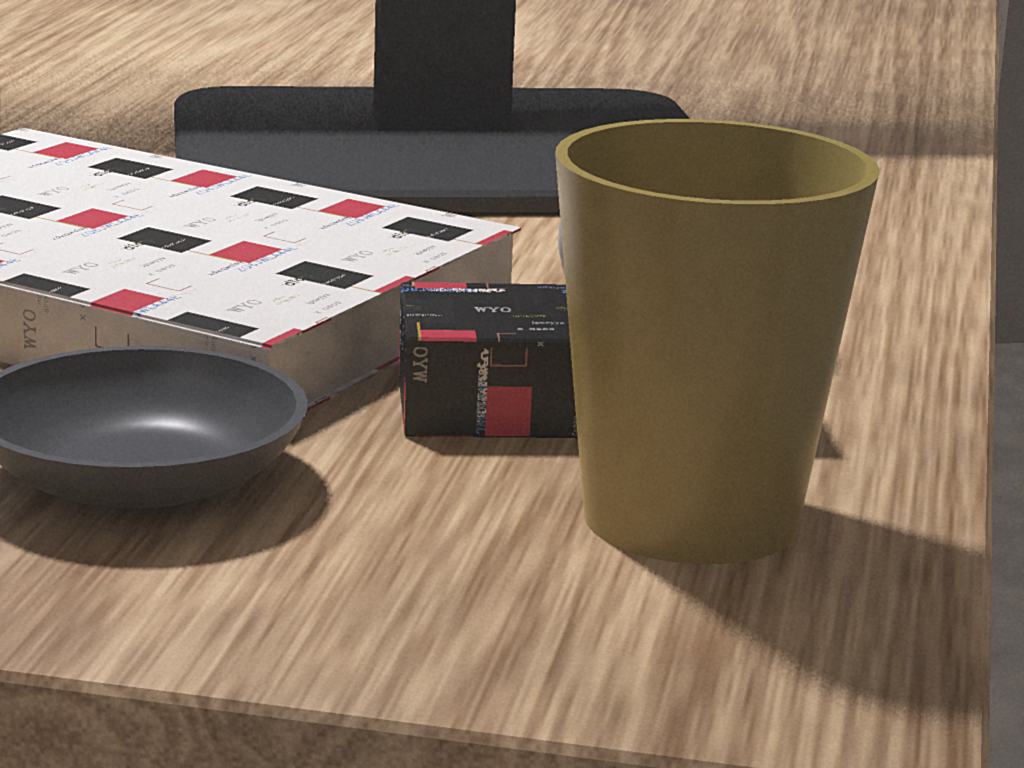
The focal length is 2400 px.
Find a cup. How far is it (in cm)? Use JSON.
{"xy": [705, 325], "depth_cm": 58.8}
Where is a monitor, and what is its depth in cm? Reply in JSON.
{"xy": [414, 118], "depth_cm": 98.4}
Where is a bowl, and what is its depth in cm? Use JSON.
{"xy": [144, 423], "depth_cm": 68.2}
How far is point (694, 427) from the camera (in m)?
0.60
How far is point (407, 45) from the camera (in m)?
0.97
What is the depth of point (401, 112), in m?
0.98
